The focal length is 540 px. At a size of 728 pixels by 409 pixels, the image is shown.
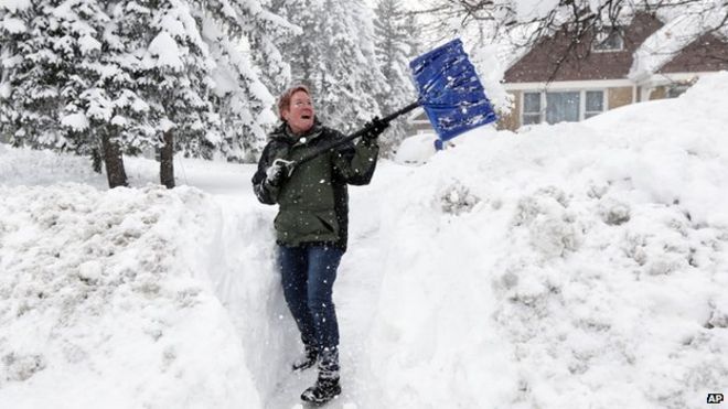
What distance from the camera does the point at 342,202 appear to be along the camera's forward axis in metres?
3.49

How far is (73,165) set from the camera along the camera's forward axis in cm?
1457

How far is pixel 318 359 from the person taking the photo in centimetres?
342

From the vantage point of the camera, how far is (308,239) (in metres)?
3.31

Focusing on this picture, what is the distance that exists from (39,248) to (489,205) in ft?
8.55

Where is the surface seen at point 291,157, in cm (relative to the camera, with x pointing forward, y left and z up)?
(346, 47, 31)

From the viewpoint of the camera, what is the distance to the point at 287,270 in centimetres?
353

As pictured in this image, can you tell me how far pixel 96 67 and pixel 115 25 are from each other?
948 millimetres

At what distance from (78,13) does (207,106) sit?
9.35ft

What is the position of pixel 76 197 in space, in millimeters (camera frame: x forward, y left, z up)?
(3619, 1941, 45)

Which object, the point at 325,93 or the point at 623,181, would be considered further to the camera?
the point at 325,93

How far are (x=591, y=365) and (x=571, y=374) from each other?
0.09m

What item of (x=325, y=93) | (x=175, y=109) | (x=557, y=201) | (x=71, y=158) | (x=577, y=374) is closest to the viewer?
(x=577, y=374)

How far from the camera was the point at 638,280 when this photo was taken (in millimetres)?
2471

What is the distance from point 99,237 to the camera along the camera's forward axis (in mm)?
3051

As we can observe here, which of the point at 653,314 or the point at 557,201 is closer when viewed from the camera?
the point at 653,314

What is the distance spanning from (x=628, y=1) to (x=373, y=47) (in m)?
23.1

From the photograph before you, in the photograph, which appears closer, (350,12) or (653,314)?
(653,314)

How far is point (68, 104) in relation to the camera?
31.6 feet

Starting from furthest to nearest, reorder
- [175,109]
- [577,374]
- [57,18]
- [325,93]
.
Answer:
1. [325,93]
2. [175,109]
3. [57,18]
4. [577,374]

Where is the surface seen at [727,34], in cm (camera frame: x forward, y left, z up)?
(593, -402, 188)

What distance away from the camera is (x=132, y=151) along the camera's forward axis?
34.5 ft

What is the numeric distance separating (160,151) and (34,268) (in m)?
9.16
